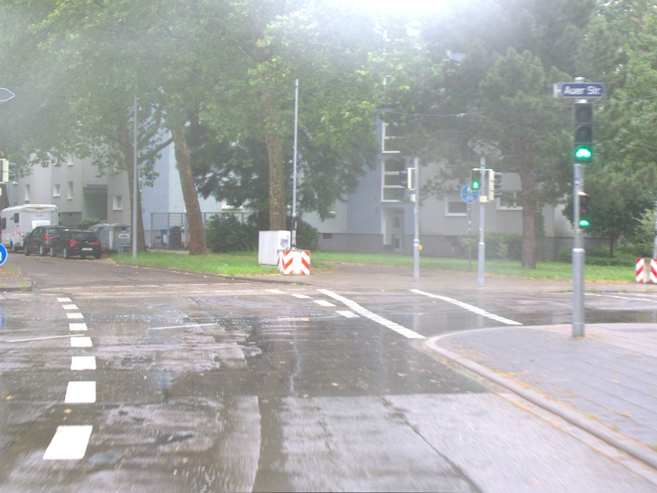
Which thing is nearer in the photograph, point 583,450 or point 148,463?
point 148,463

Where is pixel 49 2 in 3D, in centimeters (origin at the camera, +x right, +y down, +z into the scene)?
(-889, -773, 4491)

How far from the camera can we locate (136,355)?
16679 millimetres

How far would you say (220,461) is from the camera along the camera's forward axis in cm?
911

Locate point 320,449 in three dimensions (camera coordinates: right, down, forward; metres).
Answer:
(-0.05, 1.38, 9.69)

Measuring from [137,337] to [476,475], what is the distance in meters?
10.8

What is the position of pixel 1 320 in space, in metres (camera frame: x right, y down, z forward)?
(-8.28, 1.86, 35.72)

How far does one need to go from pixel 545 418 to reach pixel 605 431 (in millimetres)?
694

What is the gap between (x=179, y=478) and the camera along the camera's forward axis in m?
8.51

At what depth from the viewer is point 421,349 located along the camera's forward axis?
17121 millimetres

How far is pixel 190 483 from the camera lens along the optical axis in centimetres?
839

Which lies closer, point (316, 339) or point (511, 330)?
point (511, 330)

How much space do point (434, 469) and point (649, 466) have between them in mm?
1383

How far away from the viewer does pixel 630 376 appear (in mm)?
13825

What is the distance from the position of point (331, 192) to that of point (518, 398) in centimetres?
5863

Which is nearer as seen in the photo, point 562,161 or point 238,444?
point 238,444

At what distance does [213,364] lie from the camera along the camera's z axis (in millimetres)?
15429

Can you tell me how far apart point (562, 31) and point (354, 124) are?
8692mm

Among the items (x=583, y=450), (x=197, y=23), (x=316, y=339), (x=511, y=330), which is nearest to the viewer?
(x=583, y=450)

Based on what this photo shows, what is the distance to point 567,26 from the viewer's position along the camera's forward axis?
153 ft

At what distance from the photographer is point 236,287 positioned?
35675 millimetres

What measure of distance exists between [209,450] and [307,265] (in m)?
33.2

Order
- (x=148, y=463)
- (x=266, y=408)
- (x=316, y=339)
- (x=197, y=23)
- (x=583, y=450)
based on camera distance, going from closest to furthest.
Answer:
(x=148, y=463) < (x=583, y=450) < (x=266, y=408) < (x=316, y=339) < (x=197, y=23)
